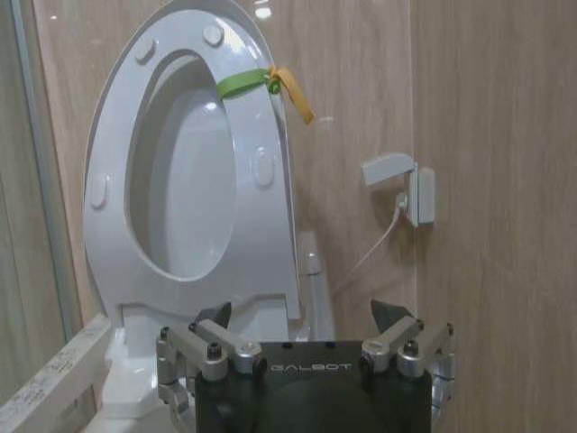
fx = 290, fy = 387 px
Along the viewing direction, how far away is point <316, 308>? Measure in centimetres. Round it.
67 centimeters
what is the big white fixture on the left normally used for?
going to the bathroom
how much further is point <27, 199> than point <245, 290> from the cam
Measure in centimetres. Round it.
37 centimeters
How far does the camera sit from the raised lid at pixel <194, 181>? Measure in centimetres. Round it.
56 centimeters
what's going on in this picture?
a robot gripper is facing a white toilet with its seat up, in a bathroom with beige wood-look walls.
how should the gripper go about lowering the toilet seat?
grip the ribbon and pull it gently forward and down
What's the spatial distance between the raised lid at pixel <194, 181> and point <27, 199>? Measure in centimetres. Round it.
67 centimeters
